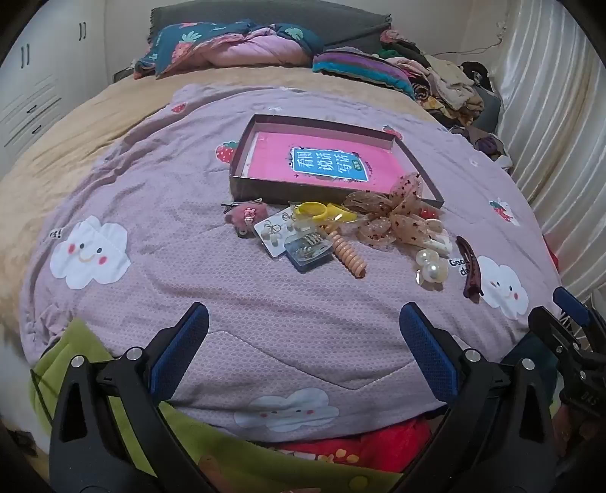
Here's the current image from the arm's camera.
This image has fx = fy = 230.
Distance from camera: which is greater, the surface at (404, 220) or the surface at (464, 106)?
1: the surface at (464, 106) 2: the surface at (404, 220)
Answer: 1: the surface at (464, 106)
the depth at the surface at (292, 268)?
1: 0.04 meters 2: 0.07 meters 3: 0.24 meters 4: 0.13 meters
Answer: 3: 0.24 meters
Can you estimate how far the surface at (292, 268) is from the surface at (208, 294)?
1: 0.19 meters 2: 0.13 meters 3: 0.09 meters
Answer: 3: 0.09 meters
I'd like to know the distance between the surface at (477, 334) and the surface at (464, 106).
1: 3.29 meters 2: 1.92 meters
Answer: 2: 1.92 meters
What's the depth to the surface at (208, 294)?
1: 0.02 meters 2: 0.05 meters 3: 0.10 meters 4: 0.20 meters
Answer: 4: 0.20 meters
